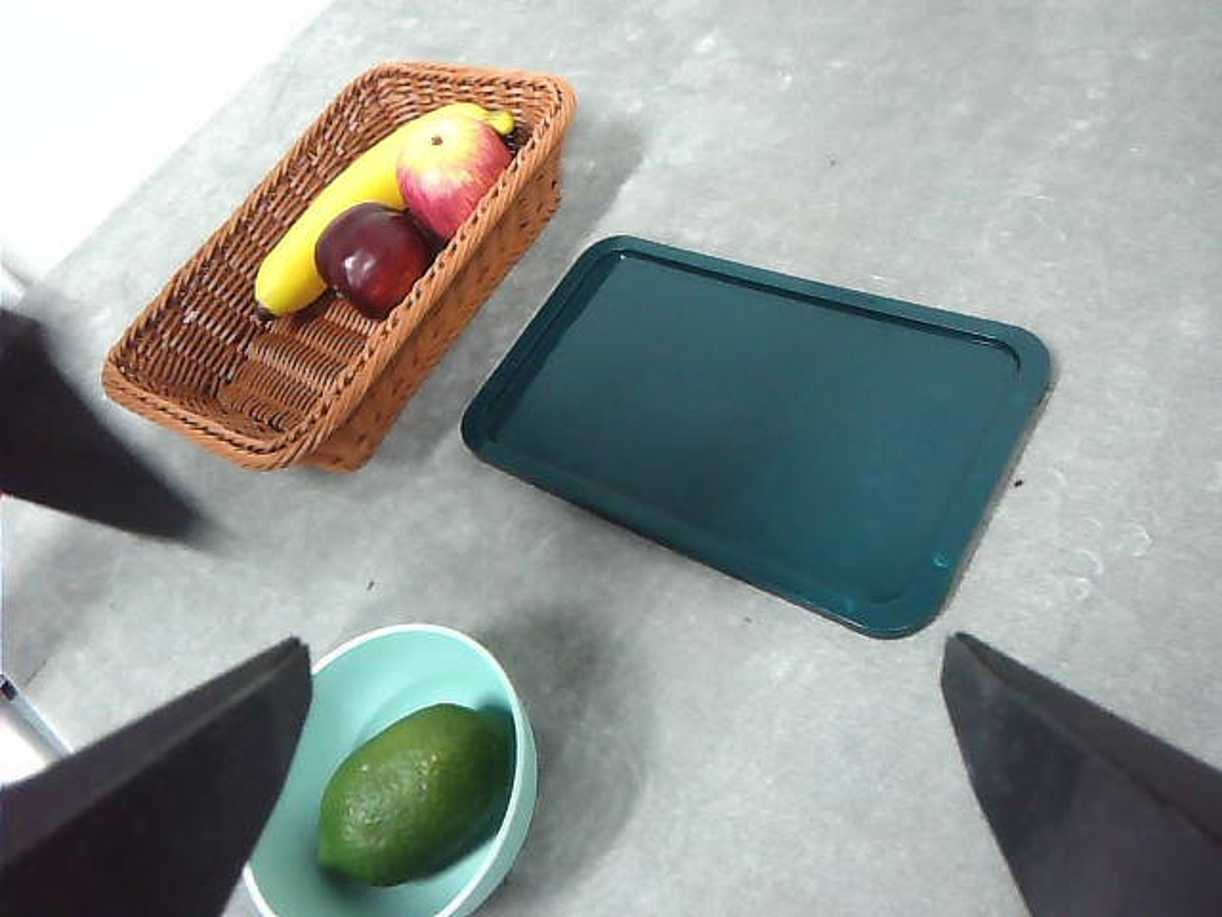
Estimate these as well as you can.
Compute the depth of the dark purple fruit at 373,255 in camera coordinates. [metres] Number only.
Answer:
0.487
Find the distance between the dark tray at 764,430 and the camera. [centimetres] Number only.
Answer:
41.4
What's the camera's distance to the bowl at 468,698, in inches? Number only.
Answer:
14.9
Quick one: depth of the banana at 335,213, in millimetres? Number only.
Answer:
524
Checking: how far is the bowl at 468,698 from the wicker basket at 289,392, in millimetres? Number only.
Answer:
246
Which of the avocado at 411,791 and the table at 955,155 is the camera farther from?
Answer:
table
